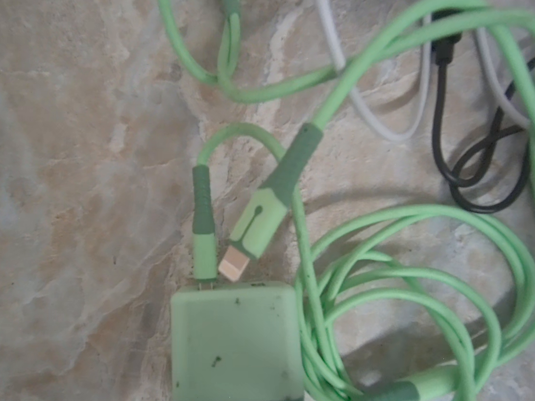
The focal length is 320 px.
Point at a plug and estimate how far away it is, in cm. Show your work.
Position in the image: (237, 362)
Edge pixels: (172, 370), (301, 361)
Size in the image = sqrt((301 - 172)^2 + (370 - 361)^2) = 129 px
Real size: about 4.1 cm
Distance from the camera = focal length * real size / size in the image = 320 * 4.1 / 129 = 10.2 cm
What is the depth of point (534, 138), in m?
0.11
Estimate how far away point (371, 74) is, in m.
0.13
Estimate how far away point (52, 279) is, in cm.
12.1
